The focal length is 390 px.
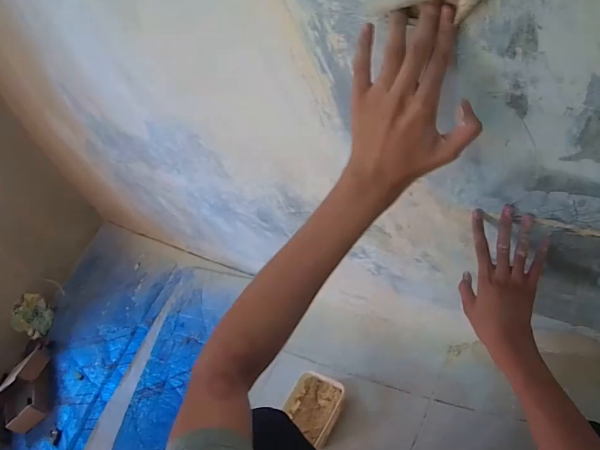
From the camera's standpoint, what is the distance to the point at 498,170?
374 mm

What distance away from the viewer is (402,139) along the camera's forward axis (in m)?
0.315

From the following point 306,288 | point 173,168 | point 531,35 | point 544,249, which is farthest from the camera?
point 173,168

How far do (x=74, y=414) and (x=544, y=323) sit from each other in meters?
1.512

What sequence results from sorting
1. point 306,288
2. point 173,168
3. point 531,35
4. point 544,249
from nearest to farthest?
point 531,35 < point 306,288 < point 544,249 < point 173,168

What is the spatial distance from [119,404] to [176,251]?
0.614 metres

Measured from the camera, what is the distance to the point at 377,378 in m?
0.793

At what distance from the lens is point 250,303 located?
0.350 metres

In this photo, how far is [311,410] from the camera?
0.797 metres

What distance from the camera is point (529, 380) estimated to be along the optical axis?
0.336 meters

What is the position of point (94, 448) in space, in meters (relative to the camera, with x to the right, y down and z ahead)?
(-0.717, 0.749, 1.030)

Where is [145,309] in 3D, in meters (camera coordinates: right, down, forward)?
(-0.564, 0.306, 1.321)

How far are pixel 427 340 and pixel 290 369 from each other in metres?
0.338

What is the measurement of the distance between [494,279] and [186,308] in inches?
39.77

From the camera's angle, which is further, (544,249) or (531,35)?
(544,249)

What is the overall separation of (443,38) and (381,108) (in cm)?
7.9

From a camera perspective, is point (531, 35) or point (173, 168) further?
point (173, 168)

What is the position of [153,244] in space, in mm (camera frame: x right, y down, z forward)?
(-618, 86, 1572)

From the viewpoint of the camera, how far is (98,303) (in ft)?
4.916

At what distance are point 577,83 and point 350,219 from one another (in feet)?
0.763

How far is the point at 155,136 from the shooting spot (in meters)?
0.768

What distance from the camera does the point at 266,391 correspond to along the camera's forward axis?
0.914m

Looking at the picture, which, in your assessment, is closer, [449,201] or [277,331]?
[277,331]
